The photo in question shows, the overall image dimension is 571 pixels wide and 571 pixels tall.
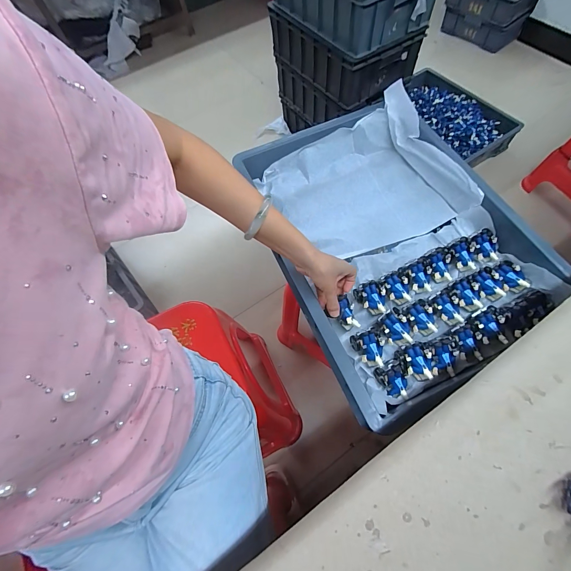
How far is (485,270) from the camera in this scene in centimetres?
55.1

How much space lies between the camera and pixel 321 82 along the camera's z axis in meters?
1.233

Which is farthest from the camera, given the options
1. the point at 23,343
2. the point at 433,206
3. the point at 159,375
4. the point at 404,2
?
the point at 404,2

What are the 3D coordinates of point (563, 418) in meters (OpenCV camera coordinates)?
(0.281, 0.134, 0.286)

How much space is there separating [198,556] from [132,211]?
1.322 feet

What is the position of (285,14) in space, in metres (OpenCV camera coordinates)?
(0.003, -1.049, 1.205)

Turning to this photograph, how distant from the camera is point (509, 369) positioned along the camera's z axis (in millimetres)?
313

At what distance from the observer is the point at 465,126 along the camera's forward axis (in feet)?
4.726

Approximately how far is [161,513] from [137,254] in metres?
1.137

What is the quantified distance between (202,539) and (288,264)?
0.397m

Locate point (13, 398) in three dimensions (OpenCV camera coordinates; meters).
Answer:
(-0.136, 0.057, 0.155)

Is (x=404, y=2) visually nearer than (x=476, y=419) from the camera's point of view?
No

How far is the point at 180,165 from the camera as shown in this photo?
339 mm

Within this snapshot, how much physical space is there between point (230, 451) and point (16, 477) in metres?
0.281

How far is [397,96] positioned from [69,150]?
0.720 m

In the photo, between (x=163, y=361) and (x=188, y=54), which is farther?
(x=188, y=54)

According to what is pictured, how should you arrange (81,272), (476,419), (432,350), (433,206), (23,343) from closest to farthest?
(23,343) → (81,272) → (476,419) → (432,350) → (433,206)

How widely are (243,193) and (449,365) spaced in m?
0.423

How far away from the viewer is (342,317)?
502 mm

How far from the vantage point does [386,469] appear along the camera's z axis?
280 millimetres

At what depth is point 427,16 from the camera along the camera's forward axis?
1.074 m

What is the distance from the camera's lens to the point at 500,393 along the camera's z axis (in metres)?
0.301

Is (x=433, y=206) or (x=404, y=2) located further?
(x=404, y=2)
